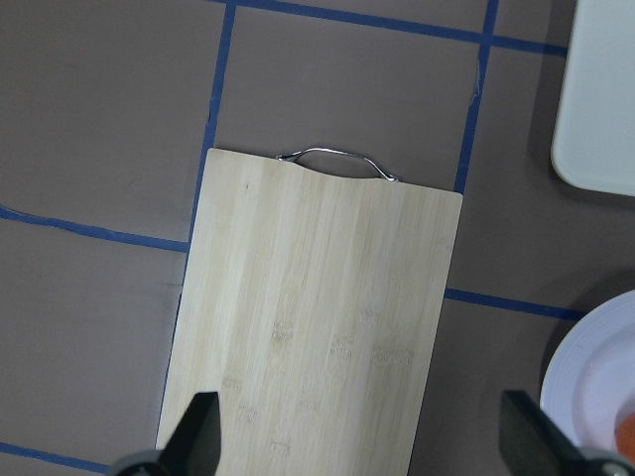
Q: I want to know the distance between the gripper fingertips and the plate seen at [587, 396]. Give it in inches.
A: 14.2 inches
